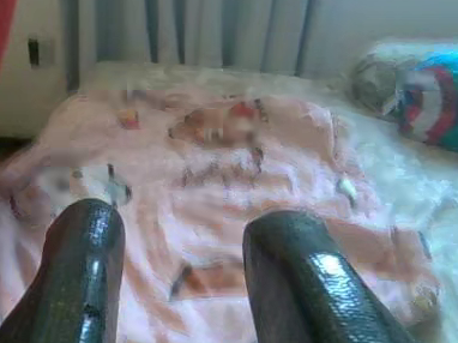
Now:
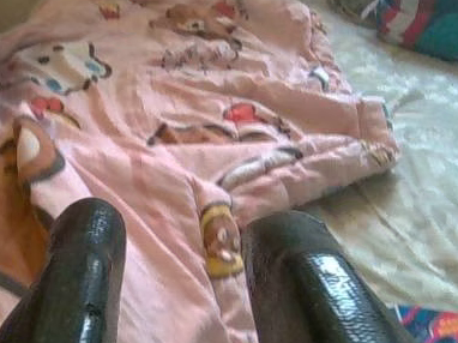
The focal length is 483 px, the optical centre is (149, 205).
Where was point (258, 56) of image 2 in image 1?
[281, 169]
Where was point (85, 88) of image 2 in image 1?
hidden
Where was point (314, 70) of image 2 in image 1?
[341, 183]
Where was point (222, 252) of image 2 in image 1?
out of view
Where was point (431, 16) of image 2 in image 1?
[456, 116]
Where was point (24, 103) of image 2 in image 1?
hidden
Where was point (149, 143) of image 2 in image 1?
[173, 291]
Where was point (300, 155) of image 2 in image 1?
hidden
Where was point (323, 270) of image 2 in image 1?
on the gripper
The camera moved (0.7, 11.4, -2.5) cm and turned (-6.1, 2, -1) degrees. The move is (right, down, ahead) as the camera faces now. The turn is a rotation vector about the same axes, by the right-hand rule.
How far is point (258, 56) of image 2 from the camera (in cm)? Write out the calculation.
Match in image 1: (281, 169)
Lens distortion: small
Without the rotation = (281, 169) rotated by (6.1, -2, 1) degrees = (266, 119)
Shift in y = 119 - 56 = 63 px
Pixels from centre = 119 - 205 = -86 px
Depth = (focal length × move down - pixels from centre × move ahead) / shift = (483 × 11.4 - (-86) × (-2.5)) / 63 = (5506.2 - 215) / 63 = 5291.2 / 63 = 84.0 cm
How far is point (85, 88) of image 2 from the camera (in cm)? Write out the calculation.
Match in image 1: hidden, so can't triangulate
Depth ≈ 68.8 cm
